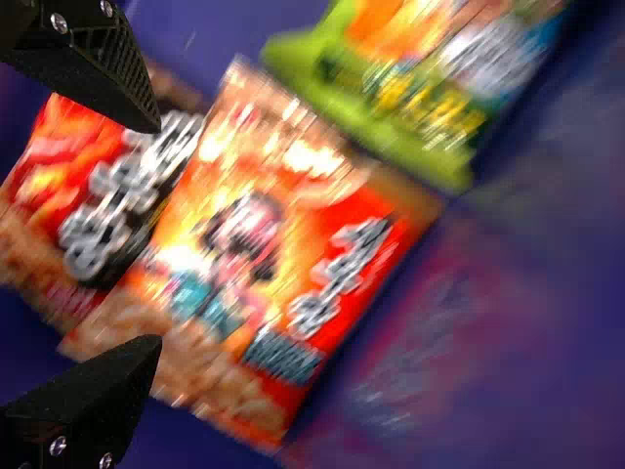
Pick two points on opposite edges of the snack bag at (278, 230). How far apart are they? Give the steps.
Physical size ≈ 21.6 cm
Opposite edges: (172, 405), (338, 134)
Size in pixels = √((338 − 172)² + (405 − 134)²) = 318 px
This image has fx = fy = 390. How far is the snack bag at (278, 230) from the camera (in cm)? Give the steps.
Distance = focal length × physical size / size in pixels = 390 × 21.6 / 318 = 26.5 cm
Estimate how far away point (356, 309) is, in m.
0.26
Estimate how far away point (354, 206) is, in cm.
25.3
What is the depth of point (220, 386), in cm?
25.8
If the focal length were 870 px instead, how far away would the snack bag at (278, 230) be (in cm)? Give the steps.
Distance = focal length × physical size / size in pixels = 870 × 21.6 / 318 = 59.1 cm
